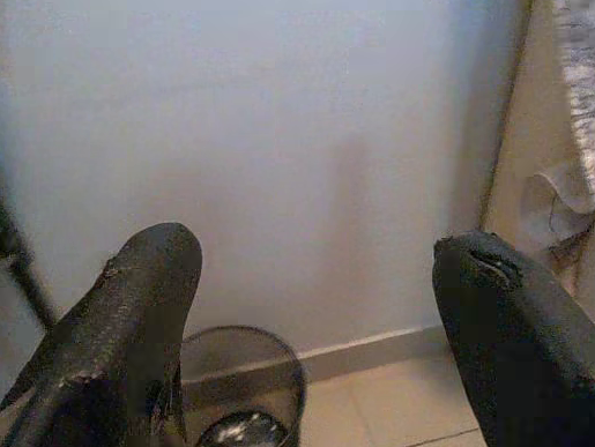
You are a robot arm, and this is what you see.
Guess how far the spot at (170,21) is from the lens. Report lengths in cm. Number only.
57.3
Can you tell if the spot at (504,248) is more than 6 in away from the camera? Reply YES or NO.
NO.
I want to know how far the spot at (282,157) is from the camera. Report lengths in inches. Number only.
28.5
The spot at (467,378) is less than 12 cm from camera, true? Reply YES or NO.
YES.
